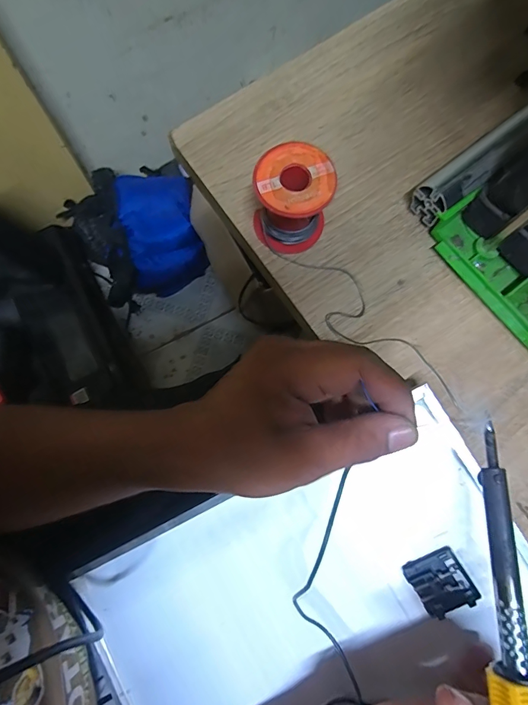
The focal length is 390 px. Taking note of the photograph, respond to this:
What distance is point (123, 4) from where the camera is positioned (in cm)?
70.5

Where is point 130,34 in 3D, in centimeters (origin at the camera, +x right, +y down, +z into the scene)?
(-25.5, -60.5, 75.2)

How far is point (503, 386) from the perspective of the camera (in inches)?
11.16

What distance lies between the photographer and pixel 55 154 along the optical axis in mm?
821

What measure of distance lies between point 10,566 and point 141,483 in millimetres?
168

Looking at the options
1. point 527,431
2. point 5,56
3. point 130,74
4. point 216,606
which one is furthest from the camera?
point 130,74

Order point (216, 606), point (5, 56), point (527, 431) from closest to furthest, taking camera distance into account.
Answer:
point (527, 431)
point (216, 606)
point (5, 56)

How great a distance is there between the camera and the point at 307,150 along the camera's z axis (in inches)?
10.20

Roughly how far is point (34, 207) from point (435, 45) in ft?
2.887

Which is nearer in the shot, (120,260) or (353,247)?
(353,247)

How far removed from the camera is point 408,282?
29.8 centimetres

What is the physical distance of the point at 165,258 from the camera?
0.924 meters

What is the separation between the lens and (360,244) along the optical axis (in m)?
0.304

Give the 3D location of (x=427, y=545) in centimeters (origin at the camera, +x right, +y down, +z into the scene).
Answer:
(11.0, 13.0, 26.7)

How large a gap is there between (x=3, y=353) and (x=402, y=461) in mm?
933

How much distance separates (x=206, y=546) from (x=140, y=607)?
0.295 feet

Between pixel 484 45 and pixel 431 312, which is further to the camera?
pixel 484 45

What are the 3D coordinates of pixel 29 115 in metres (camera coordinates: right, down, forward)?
(-0.439, -0.443, 0.733)

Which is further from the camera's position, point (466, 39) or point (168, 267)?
point (168, 267)

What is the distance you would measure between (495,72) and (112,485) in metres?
0.438

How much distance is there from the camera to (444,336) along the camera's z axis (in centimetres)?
29.0

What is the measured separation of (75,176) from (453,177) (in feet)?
2.826

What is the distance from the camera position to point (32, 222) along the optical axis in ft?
3.056
